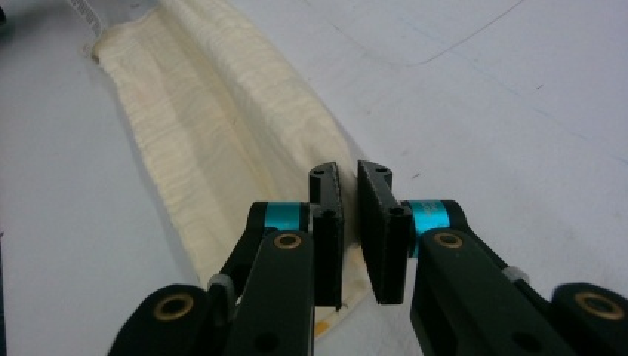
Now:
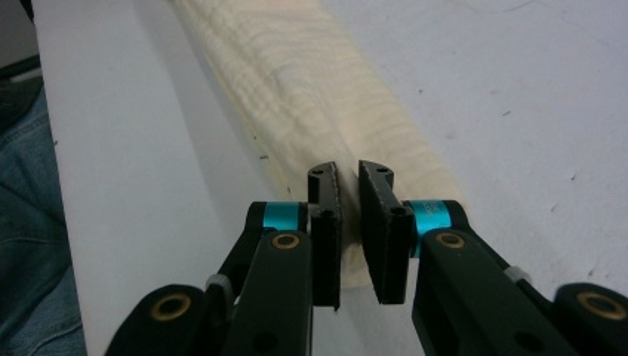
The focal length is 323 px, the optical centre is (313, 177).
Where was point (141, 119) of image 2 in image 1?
[79, 206]
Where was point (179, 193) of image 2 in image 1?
[108, 283]
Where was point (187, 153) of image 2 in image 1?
[117, 240]
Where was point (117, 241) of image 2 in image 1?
[48, 338]
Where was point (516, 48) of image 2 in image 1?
[428, 103]
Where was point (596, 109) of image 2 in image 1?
[502, 165]
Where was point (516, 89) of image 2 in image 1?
[426, 149]
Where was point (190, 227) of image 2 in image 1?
[115, 319]
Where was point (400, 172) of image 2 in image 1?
hidden
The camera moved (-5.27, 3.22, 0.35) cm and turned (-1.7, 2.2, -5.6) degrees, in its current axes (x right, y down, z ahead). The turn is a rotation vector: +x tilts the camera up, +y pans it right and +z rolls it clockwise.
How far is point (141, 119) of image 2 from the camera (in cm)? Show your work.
Match in image 1: (79, 206)
Lens distortion: small
Without the rotation = (79, 206) rotated by (1.7, -2.2, 5.6) degrees = (59, 173)
Parallax in x = 59 − 141 = -82 px
Pixels from centre = 59 − 313 = -254 px
Depth = (focal length × move right − pixels from centre × move ahead) / parallax = (323 × (-5.27) − (-254) × 0.35) / (-82) = (-1702.21 − (-88.9)) / (-82) = -1613.31 / (-82) = 19.7 cm
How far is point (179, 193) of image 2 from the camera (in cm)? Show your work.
Match in image 1: (108, 283)
Lens distortion: small
Without the rotation = (108, 283) rotated by (1.7, -2.2, 5.6) degrees = (83, 254)
Parallax in x = 83 − 179 = -96 px
Pixels from centre = 83 − 313 = -230 px
Depth = (focal length × move right − pixels from centre × move ahead) / parallax = (323 × (-5.27) − (-230) × 0.35) / (-96) = (-1702.21 − (-80.5)) / (-96) = -1621.71 / (-96) = 16.9 cm
